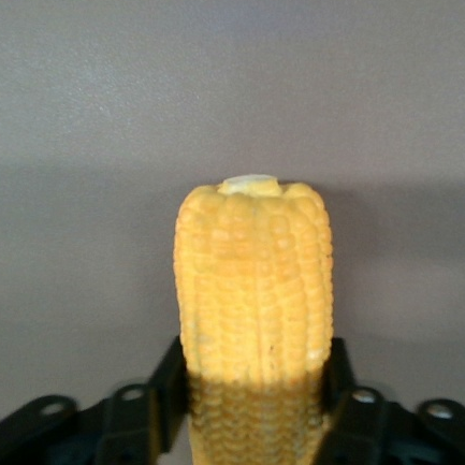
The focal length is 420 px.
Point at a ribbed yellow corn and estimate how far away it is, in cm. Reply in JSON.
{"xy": [251, 236], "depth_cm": 12.0}
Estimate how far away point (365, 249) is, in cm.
15.8
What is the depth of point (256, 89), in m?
0.151
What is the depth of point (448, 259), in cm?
15.7
